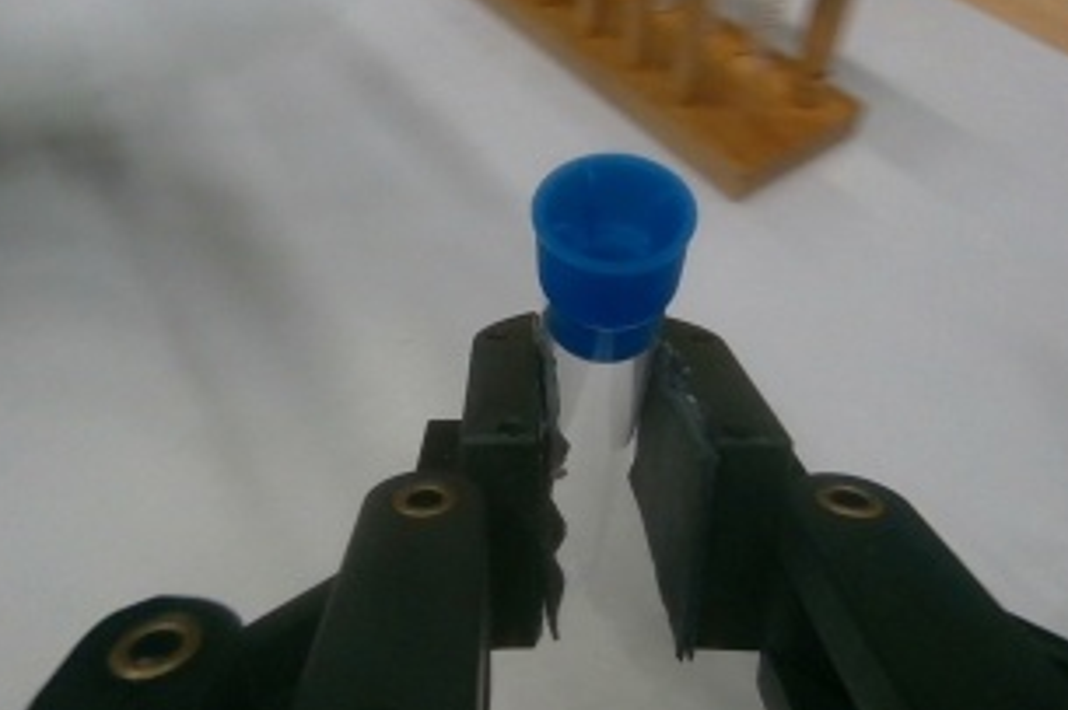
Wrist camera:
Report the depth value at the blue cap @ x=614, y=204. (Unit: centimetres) It's 7cm away.
